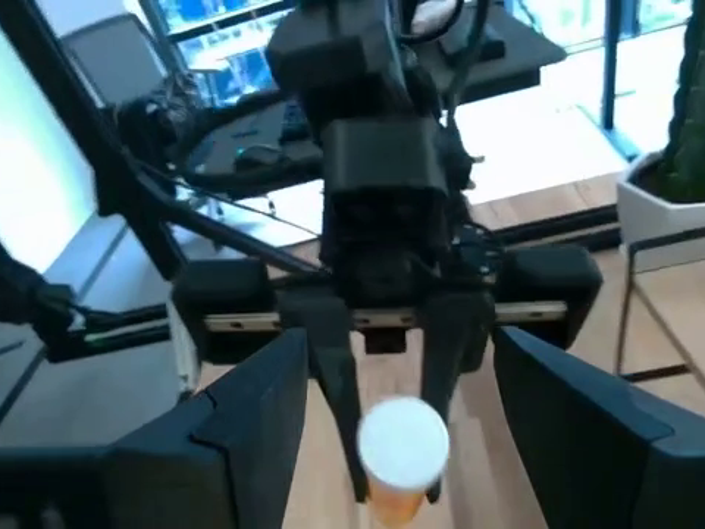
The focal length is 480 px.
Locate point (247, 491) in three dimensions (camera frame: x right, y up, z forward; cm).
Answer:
(-1.5, -3.1, 6.6)

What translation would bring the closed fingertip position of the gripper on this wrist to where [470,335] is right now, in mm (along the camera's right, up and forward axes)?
(36, -11, 87)

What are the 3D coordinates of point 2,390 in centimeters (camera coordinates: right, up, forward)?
(-147.0, -52.8, 201.4)

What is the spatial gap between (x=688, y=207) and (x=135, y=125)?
2144 millimetres

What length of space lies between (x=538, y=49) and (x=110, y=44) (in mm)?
2202

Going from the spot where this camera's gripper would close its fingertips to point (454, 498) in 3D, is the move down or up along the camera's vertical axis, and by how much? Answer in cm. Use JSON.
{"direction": "down", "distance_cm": 20.0}

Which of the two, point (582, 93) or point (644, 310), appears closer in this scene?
point (644, 310)

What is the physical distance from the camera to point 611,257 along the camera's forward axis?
0.62m

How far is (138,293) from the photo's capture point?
237.1cm

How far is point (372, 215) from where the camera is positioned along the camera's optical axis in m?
0.20

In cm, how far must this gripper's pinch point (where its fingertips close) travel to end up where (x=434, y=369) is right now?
8.8

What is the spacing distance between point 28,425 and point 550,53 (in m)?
2.11

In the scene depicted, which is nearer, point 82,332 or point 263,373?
point 263,373

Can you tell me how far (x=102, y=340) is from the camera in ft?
2.48

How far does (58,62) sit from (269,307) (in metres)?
0.44

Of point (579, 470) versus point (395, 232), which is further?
point (395, 232)

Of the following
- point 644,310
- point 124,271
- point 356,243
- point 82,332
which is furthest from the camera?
point 124,271

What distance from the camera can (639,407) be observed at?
67mm

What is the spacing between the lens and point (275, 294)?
211 mm

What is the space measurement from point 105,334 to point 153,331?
95 mm

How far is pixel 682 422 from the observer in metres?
0.06

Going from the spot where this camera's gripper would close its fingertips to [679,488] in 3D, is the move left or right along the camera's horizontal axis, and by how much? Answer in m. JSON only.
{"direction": "right", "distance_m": 0.024}

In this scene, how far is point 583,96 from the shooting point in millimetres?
2657

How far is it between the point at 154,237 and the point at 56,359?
0.32 metres

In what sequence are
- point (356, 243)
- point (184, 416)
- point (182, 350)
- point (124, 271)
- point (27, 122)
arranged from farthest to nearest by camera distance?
point (27, 122) > point (124, 271) > point (182, 350) > point (356, 243) > point (184, 416)

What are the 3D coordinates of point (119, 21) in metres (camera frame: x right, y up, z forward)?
(-1.156, 1.207, 2.372)

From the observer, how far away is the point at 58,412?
6.010 feet
